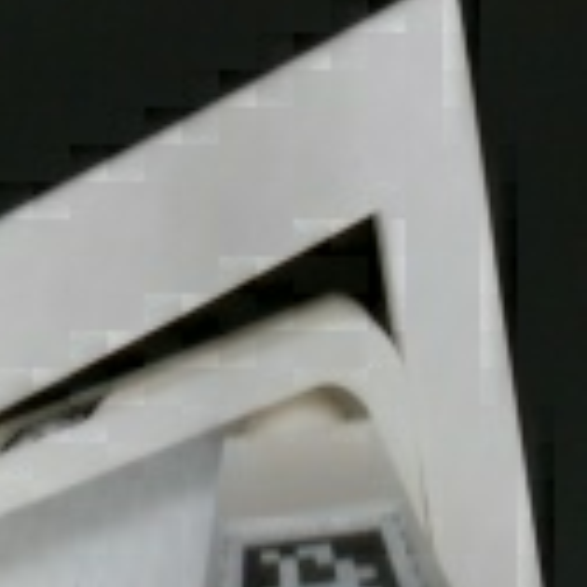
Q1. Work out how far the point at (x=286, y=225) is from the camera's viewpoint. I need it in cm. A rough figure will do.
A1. 15 centimetres

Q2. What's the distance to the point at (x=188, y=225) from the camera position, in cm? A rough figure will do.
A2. 15 centimetres

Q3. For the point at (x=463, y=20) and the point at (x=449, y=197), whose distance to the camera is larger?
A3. The point at (x=463, y=20)

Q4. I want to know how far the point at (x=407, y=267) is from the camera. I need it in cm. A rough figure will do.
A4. 15 centimetres

